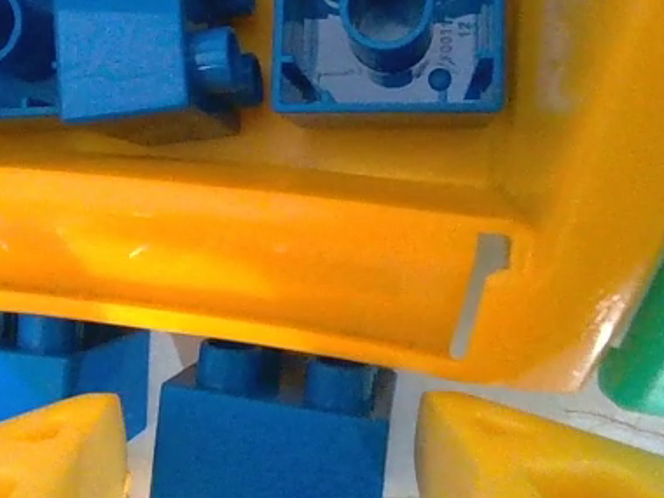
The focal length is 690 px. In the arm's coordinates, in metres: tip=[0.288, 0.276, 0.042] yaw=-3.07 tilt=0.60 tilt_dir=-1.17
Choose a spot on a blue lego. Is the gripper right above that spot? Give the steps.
Blue lego: pixel (269, 456)
Going straight down, the gripper lands at: (268, 429)
Offset right in the picture ~ 0.000 m
Offset up in the picture ~ -0.004 m
Picture right, in the arm's axes = (cos(yaw), sin(yaw)) = (cos(-3.07), sin(-3.07)) = (-0.997, -0.072)
Picture up, in the arm's axes = (-sin(yaw), cos(yaw)) = (0.072, -0.997)
Move = offset right * picture right + offset up * picture up = 0.000 * (-0.997, -0.072) + (-0.004) * (0.072, -0.997) = (0.000, 0.004) m
Goal = tip + move = (0.288, 0.276) + (0.000, 0.004) = (0.288, 0.280) m
Distance to move = sqrt(0.000**2 + 0.004**2) = 0.004 m
Lined up (within 0.02 m)? 0.004 < 0.02, so yes
